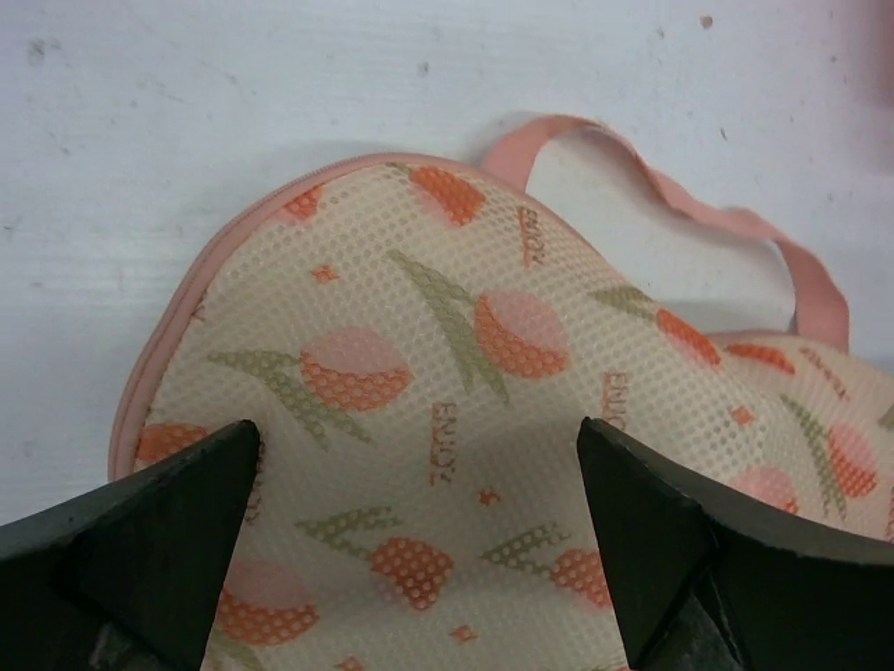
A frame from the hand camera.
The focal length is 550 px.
Prompt: how far r the fingers from the bag at [416, 332]
No need to be exact. Reply in plain English.
Response: The straight-line distance between the gripper tips and the bag at [416, 332] is 3 cm.

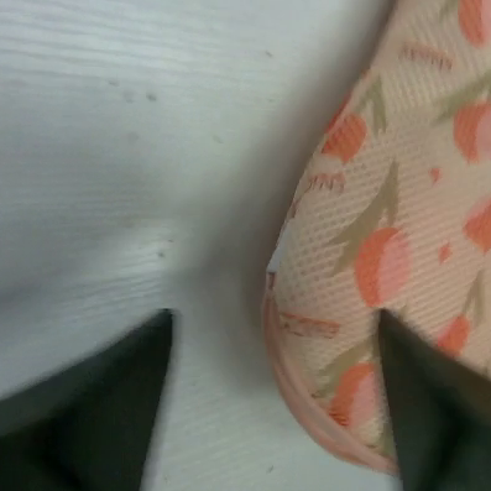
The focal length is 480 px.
Prompt: how far r the fingers from the cream fabric laundry bag at [452, 196]
No need to be exact. Reply in plain English.
Response: The straight-line distance between the gripper tips and the cream fabric laundry bag at [452, 196] is 9 cm.

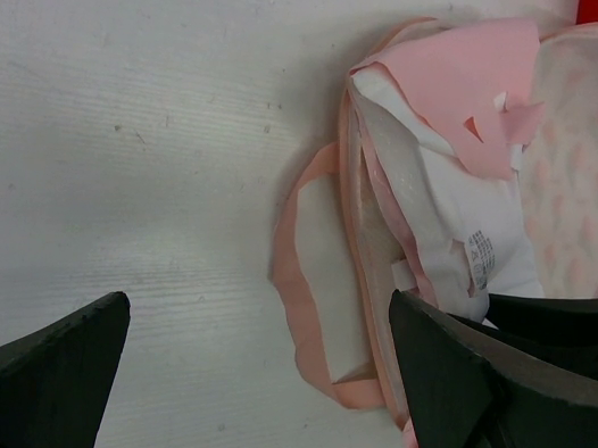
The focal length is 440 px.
Prompt: how far r the fingers from the bag at [589, 71]
No need to be exact. Reply in plain English.
Response: The straight-line distance between the gripper tips and the bag at [589, 71] is 43 cm.

